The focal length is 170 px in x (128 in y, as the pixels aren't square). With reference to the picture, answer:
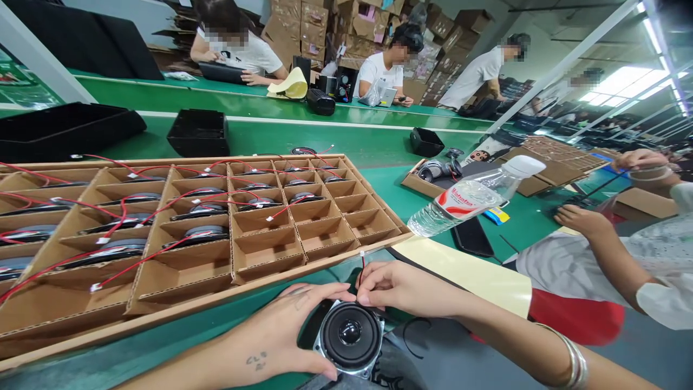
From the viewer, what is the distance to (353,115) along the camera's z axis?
1403 millimetres

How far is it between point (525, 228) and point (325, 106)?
98.3 cm

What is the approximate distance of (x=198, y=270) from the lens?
8.88 inches

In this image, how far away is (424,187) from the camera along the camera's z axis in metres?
0.44

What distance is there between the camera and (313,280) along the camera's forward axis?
0.800 feet

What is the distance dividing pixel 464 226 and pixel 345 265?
13.40 inches

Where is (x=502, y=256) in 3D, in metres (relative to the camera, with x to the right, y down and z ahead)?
(0.331, 0.171, 0.355)

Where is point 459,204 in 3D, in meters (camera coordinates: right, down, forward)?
(0.167, 0.018, 0.247)

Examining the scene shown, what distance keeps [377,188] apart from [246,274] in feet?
1.20

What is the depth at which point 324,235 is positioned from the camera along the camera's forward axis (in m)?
0.30

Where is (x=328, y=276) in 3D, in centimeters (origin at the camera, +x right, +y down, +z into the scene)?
(-2.5, 16.0, 25.0)

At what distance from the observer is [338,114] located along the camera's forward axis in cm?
131.4

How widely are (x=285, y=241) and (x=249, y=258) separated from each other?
0.06m

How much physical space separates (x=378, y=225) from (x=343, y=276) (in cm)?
12.1

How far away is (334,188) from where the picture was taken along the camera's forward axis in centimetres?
33.3

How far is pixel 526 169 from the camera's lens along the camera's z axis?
20.0 centimetres

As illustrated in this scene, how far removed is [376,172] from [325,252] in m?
0.36

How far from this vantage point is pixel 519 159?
0.20 meters
